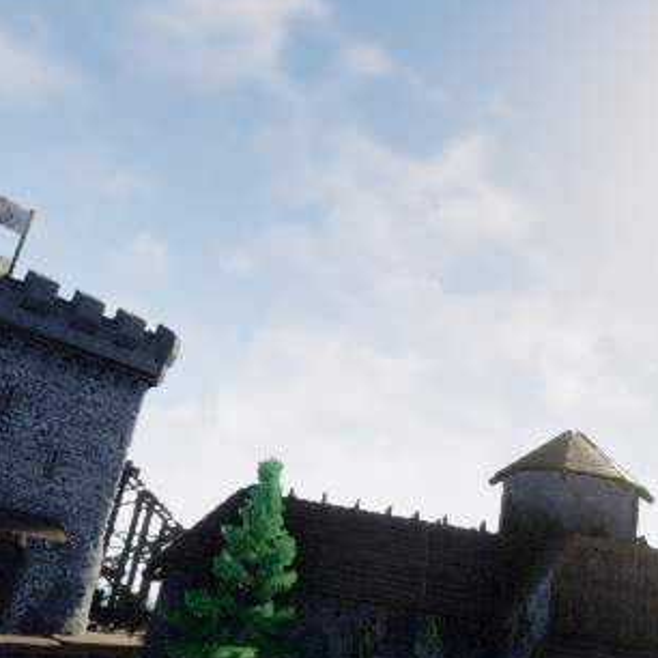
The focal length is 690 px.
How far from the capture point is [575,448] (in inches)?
1069

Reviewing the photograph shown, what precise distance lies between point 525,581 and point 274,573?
347 inches

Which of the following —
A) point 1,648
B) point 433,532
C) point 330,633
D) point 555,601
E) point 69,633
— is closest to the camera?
point 555,601

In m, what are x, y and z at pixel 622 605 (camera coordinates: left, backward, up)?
(-9.54, -20.82, -9.04)

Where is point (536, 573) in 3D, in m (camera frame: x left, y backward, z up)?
(-7.25, -22.66, -8.55)

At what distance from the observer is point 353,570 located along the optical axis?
2441 centimetres

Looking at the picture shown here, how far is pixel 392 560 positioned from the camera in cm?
2488

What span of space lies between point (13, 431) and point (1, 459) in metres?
1.47

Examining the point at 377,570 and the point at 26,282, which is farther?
the point at 26,282

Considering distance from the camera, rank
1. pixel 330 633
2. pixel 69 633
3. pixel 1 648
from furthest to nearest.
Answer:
pixel 69 633, pixel 1 648, pixel 330 633

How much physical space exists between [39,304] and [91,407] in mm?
6150

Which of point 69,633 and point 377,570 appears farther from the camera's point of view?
point 69,633

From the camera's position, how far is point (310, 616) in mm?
23870

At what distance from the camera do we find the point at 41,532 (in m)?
36.1

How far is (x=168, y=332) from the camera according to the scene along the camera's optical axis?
42167 mm

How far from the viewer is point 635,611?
20821 mm

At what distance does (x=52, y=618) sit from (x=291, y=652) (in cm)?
1935

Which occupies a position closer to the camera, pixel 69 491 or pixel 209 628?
pixel 209 628

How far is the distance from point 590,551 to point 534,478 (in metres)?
5.10

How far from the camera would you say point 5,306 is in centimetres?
3655

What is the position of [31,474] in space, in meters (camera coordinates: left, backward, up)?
(14.80, -36.67, -7.63)

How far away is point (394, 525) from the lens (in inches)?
1027

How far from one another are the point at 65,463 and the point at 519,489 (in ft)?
79.0
